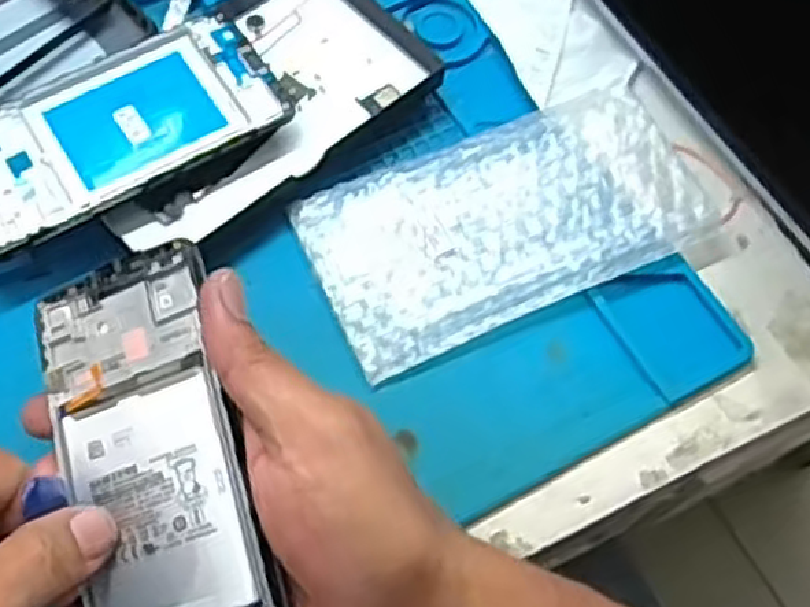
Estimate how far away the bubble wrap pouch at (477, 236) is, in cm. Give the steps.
Edge pixels: (327, 298), (672, 146)
Actual size ≈ 17.2 cm
Size in pixels = sqrt((672 - 327)^2 + (298 - 146)^2) = 377 px
Focal length ≈ 970 px
Depth = focal length * actual size / size in pixels = 970 * 17.2 / 377 = 44.3 cm
